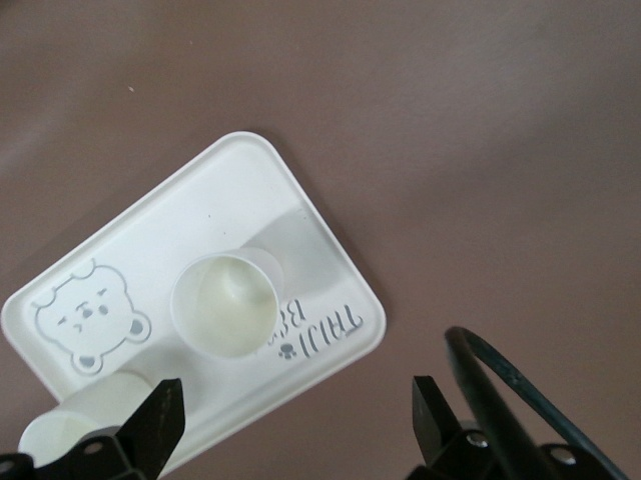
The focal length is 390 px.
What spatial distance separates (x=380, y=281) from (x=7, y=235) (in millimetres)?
346

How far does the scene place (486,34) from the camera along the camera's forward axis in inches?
11.82

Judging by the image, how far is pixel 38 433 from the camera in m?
0.293

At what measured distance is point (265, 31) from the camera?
0.312 m

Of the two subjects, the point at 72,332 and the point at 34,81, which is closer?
the point at 34,81

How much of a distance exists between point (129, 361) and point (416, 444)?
282 mm

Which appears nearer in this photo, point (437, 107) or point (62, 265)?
point (437, 107)

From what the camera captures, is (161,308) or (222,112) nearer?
(222,112)

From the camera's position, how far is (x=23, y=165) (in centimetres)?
34.6

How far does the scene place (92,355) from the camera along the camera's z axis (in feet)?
1.215

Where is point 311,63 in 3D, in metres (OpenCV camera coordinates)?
(-0.009, -0.145, 0.313)

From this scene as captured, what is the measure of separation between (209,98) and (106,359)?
0.264m

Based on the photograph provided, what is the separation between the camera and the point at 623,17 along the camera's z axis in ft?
0.957

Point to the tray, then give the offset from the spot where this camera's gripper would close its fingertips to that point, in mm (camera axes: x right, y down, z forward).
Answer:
(250,184), offset (-50, -108, 166)

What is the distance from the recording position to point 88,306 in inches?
14.26

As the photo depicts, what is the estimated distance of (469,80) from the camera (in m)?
0.307

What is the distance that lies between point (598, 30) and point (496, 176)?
0.427 feet

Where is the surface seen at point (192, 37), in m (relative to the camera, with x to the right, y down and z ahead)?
(-0.107, -0.169, 0.317)
